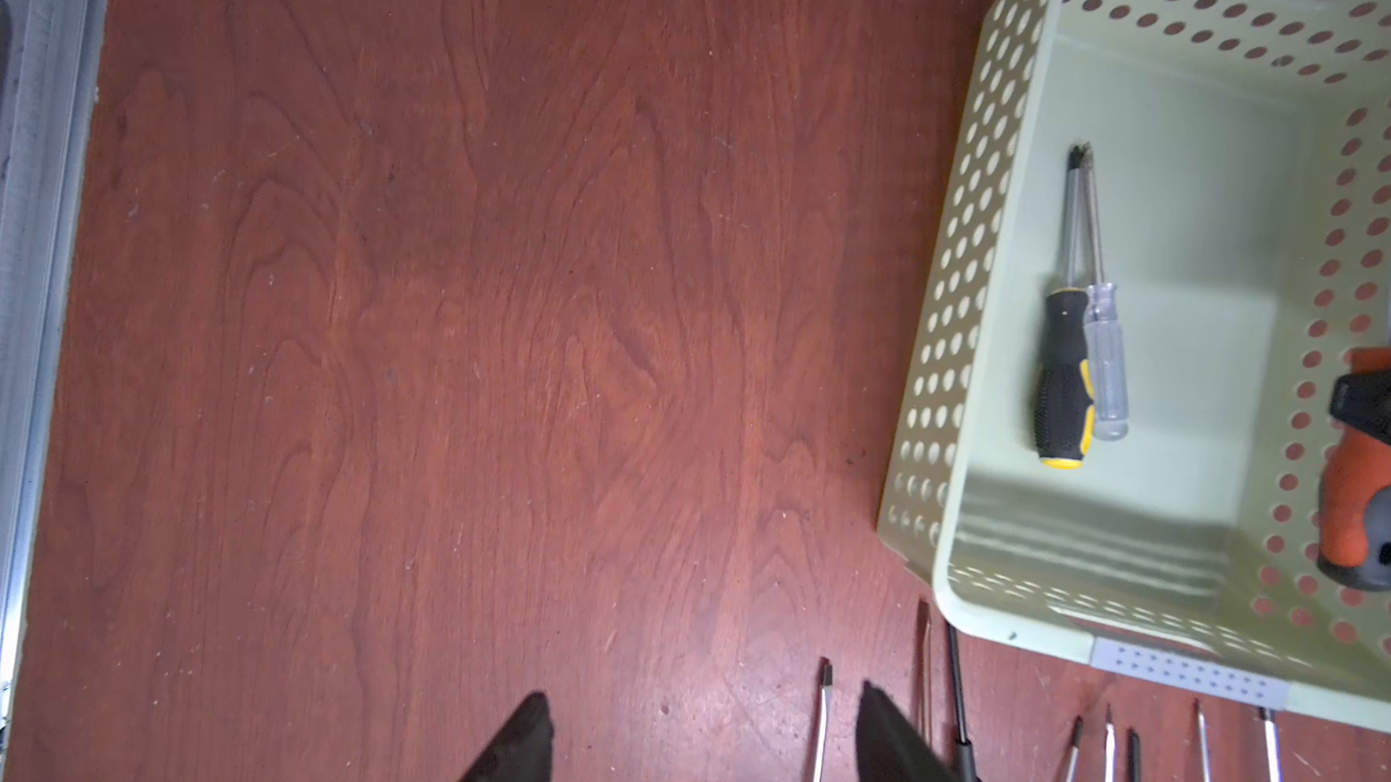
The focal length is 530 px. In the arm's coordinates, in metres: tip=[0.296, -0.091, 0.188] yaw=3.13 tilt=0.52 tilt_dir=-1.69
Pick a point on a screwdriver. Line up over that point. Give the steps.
Screwdriver: pixel (1063, 389)
Going straight down, the gripper lands at: (689, 522)
Error right in the picture ≈ 0.183 m
Error up in the picture ≈ 0.064 m
Picture right, in the arm's axes = (cos(yaw), sin(yaw)) = (cos(3.13), sin(3.13)) = (-1.000, 0.012)
Picture up, in the arm's axes = (-sin(yaw), cos(yaw)) = (-0.012, -1.000)
Move = error right × picture right + error up × picture up = 0.183 × (-1.000, 0.012) + 0.064 × (-0.012, -1.000) = (-0.184, -0.062) m
Goal = tip + move = (0.296, -0.091) + (-0.184, -0.062) = (0.112, -0.153) m
Distance to move = √((-0.184)² + (-0.062)²) = 0.194 m
Lined up before moving (within 0.02 m)? 0.194 ≥ 0.02, so no
